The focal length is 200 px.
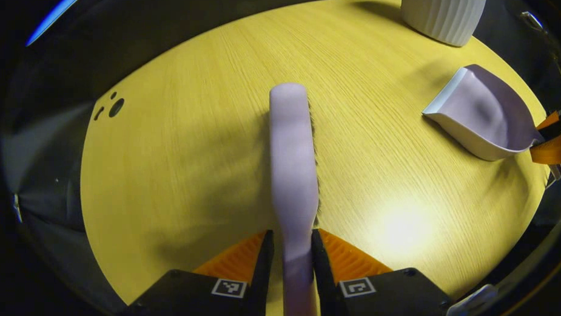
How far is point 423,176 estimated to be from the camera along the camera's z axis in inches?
6.59

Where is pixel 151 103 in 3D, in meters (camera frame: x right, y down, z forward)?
(-0.233, -0.106, 0.278)

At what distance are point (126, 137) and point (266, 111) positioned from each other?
0.258m

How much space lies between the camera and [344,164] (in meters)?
0.189

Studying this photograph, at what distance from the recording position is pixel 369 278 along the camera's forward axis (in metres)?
0.070

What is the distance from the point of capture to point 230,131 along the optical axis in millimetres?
226

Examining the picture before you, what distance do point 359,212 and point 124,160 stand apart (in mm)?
345

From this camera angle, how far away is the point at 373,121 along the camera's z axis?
0.199 meters

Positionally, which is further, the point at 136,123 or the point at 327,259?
the point at 136,123

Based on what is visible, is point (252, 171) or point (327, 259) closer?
point (327, 259)

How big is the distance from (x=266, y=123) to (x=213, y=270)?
178 mm

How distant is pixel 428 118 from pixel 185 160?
312 mm

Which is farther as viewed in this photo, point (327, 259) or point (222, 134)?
point (222, 134)

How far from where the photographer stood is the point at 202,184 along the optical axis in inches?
8.25

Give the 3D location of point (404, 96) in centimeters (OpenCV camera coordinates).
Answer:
(16.0, -8.8, 20.2)

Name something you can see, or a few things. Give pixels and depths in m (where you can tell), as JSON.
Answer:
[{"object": "table", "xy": [190, 166], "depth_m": 0.220}, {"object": "broom", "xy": [295, 166]}]

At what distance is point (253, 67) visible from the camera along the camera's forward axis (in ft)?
0.851

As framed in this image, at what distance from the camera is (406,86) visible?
20.6 cm
